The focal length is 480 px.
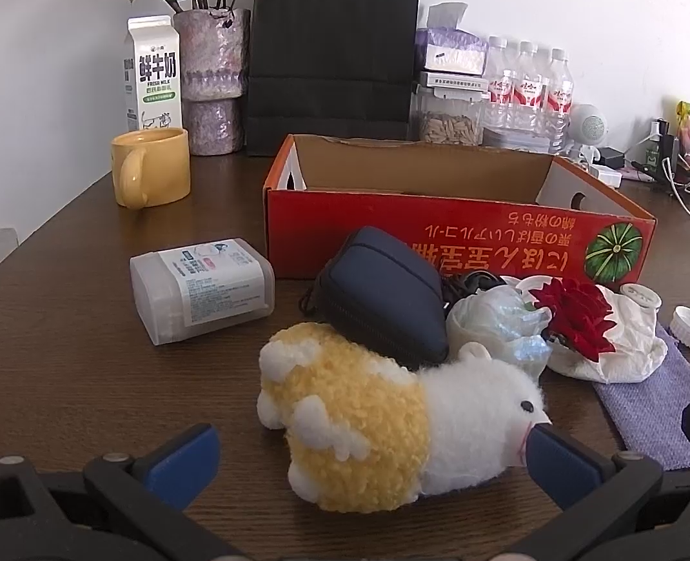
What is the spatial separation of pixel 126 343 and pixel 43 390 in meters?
0.066

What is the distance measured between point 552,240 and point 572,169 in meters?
0.203

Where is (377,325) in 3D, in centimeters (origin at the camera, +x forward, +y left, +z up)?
(21.2, -1.4, -2.0)

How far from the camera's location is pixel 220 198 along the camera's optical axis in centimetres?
55.6

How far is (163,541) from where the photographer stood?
63 mm

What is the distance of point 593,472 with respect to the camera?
8.9cm

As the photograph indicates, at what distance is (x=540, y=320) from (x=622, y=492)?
0.175 metres

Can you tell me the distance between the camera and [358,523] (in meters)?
0.185

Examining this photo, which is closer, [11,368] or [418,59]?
[11,368]

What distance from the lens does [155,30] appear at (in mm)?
612

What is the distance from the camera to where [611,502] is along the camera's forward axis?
69 mm

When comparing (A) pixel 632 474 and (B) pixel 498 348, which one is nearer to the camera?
(A) pixel 632 474

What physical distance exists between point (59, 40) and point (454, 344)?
921 millimetres

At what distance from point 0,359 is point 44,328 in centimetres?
4.4

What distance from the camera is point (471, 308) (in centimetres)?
24.7

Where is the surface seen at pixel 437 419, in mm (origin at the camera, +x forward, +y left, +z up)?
(179, -36, -54)

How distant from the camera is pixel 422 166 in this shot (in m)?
0.559

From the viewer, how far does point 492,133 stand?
0.751 meters

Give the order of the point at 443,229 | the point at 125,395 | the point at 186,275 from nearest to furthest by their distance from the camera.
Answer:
the point at 125,395 → the point at 186,275 → the point at 443,229

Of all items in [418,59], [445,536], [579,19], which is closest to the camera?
[445,536]

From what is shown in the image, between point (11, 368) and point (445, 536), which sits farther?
point (11, 368)

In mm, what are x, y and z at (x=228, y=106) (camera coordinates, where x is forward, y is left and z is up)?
(728, 189, 280)

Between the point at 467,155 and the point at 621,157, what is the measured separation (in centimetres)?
50.1
